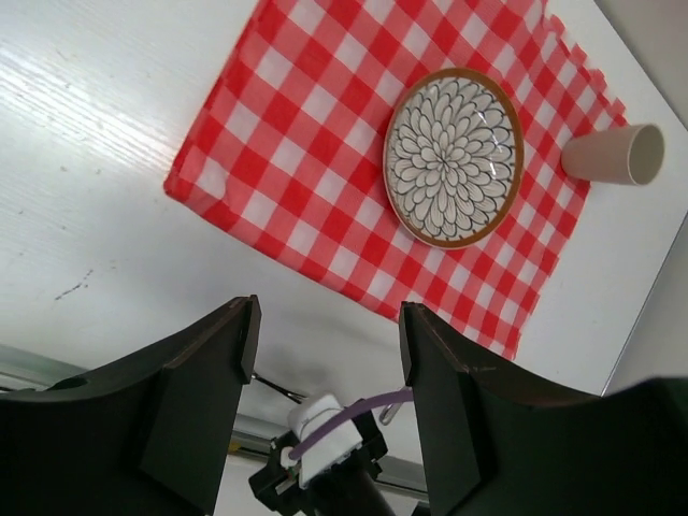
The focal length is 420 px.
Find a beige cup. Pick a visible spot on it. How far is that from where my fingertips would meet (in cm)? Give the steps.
Where the fingertips would meet: pixel (326, 309), depth ≈ 14.9 cm
Beige cup: pixel (619, 155), depth ≈ 52.4 cm
Ahead = object depth - fingertip depth = 52.4 - 14.9 = 37.5 cm
Right of the fingertips ≈ 35.2 cm
Down from the fingertips ≈ -15.0 cm
Straight-line distance = √(ahead² + right² + down²) = √(37.5² + 35.2² + (-15.0)²) = 53.6 cm
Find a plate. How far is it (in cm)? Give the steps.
Pixel: (453, 158)
Edges: (453, 69), (453, 247)
Span in pixels = 247 - 69 = 178 px
Physical span ≈ 20.2 cm
Distance = focal length × physical span / span in pixels = 420 × 20.2 / 178 = 47.7 cm
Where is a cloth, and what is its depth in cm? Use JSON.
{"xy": [277, 166], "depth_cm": 43.1}
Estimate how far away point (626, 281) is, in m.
0.733
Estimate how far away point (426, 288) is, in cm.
53.5
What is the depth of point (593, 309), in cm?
70.8
